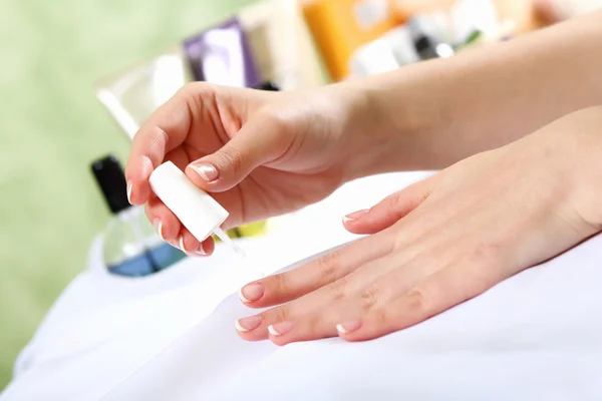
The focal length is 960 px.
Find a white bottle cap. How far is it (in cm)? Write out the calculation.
Location: (188, 202)
Opposite edges: (156, 169), (221, 236)
Size in the image = sqrt((221 - 156)**2 + (236 - 169)**2) = 93 px
Physical size ~ 3.4 cm
Depth = focal length * physical size / size in the image = 960 * 3.4 / 93 = 35.1 cm
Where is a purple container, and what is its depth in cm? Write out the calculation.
Location: (223, 56)
Opposite edges: (187, 39), (260, 76)
Size in the image = sqrt((260 - 187)**2 + (76 - 39)**2) = 82 px
Physical size ~ 5.3 cm
Depth = focal length * physical size / size in the image = 960 * 5.3 / 82 = 62.0 cm
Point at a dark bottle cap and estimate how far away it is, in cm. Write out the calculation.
Location: (111, 182)
Opposite edges: (103, 157), (120, 211)
Size in the image = sqrt((120 - 103)**2 + (211 - 157)**2) = 57 px
Physical size ~ 2.9 cm
Depth = focal length * physical size / size in the image = 960 * 2.9 / 57 = 48.8 cm
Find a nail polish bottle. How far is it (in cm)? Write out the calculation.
Location: (128, 229)
Opposite edges: (99, 159), (148, 274)
Size in the image = sqrt((148 - 99)**2 + (274 - 159)**2) = 125 px
Physical size ~ 6.7 cm
Depth = focal length * physical size / size in the image = 960 * 6.7 / 125 = 51.5 cm
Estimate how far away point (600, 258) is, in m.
0.309
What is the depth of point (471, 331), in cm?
30.1
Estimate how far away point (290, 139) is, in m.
0.402
